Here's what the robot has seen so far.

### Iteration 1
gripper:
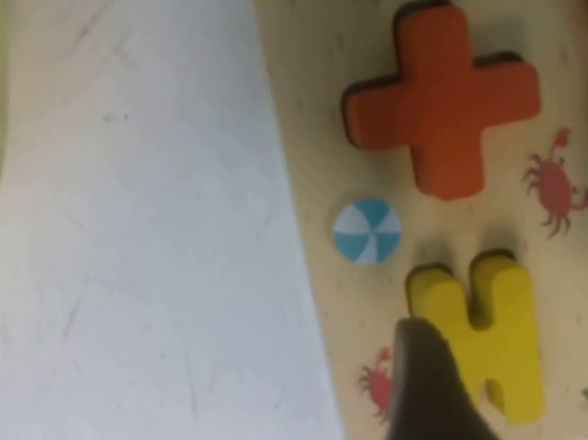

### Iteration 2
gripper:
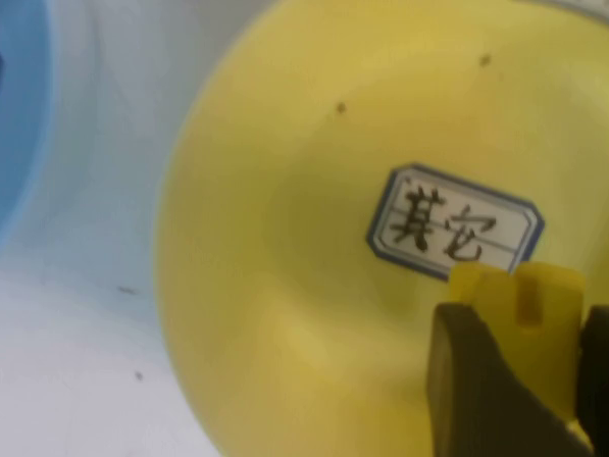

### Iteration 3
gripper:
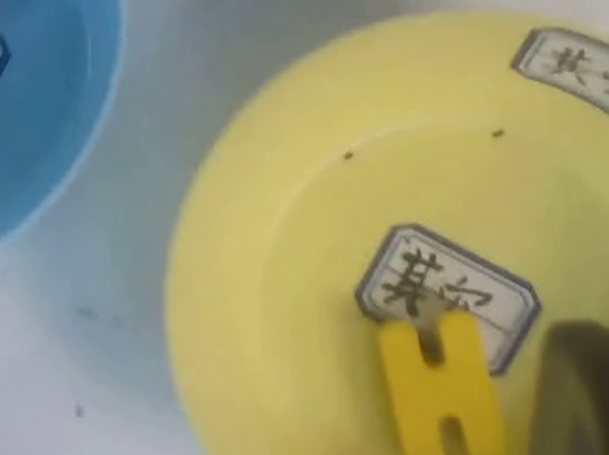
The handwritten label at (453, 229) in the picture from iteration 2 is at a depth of 5.9 inches.
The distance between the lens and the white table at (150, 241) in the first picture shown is 5.3 inches.
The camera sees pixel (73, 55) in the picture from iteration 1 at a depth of 5.0 inches.
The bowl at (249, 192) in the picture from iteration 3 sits 9.7 inches from the camera.
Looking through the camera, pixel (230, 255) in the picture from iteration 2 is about 5.3 inches away.
